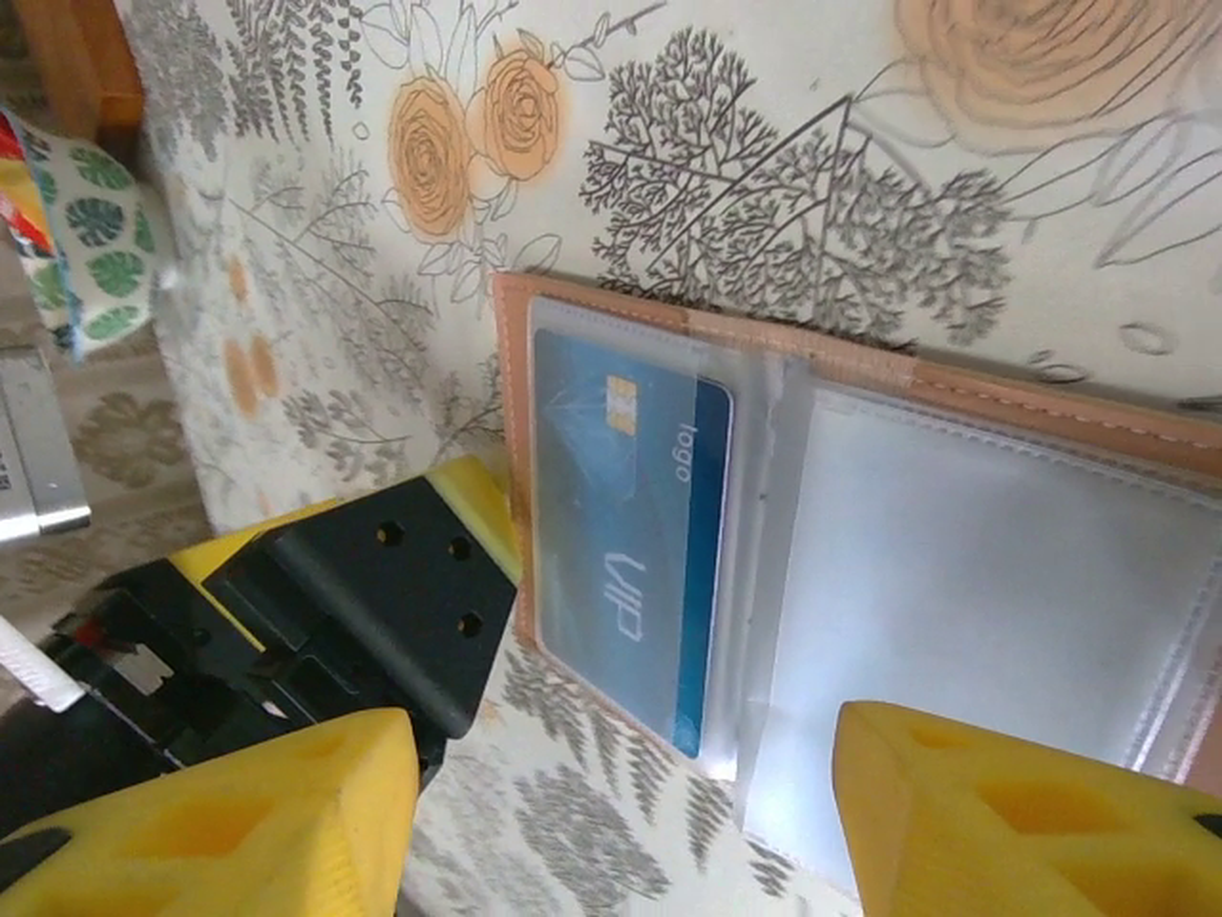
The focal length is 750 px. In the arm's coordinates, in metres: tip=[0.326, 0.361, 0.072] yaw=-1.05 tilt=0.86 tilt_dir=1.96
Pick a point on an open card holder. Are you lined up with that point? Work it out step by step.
Open card holder: pixel (993, 575)
Where the gripper would land, going straight down: (852, 600)
Offset right in the image ≈ 0.020 m
Offset up in the image ≈ 0.011 m
Image right, in the arm's axes = (cos(yaw), sin(yaw)) = (cos(-1.05), sin(-1.05)) = (0.498, -0.867)
Image up, in the arm's axes = (-sin(yaw), cos(yaw)) = (0.867, 0.498)
Move = offset right × image right + offset up × image up = 0.020 × (0.498, -0.867) + 0.011 × (0.867, 0.498) = (0.019, -0.012) m
Goal = tip + move = (0.326, 0.361) + (0.019, -0.012) = (0.345, 0.349) m
Length of the move = √(0.019² + (-0.012)²) = 0.022 m
Lined up (within 0.02 m)? 0.022 ≥ 0.02, so no
